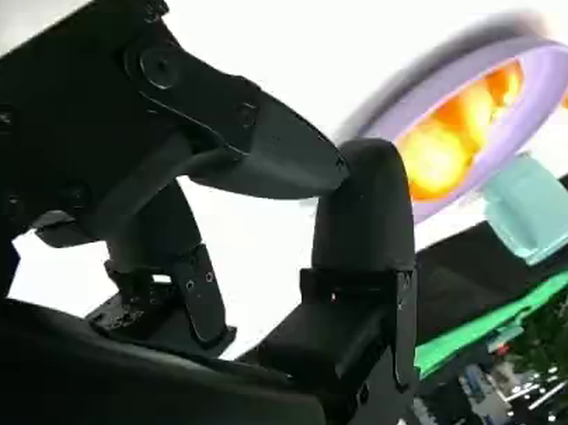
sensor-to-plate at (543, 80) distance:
36.4 centimeters
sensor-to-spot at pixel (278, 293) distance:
51.3 centimeters
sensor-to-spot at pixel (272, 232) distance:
38.2 centimeters
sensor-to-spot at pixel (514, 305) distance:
98.5 centimeters
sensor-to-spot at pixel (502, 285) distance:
97.9 centimeters
